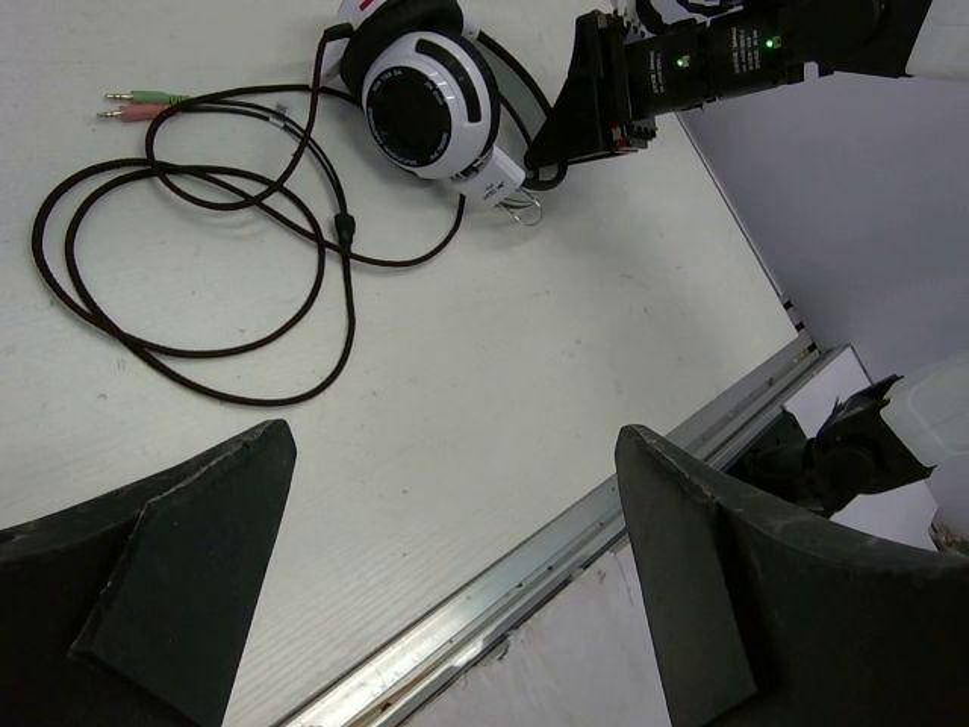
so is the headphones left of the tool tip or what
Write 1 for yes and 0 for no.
1
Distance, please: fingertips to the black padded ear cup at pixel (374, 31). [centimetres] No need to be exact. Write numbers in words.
thirty-four centimetres
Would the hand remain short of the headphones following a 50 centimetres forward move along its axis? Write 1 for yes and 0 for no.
0
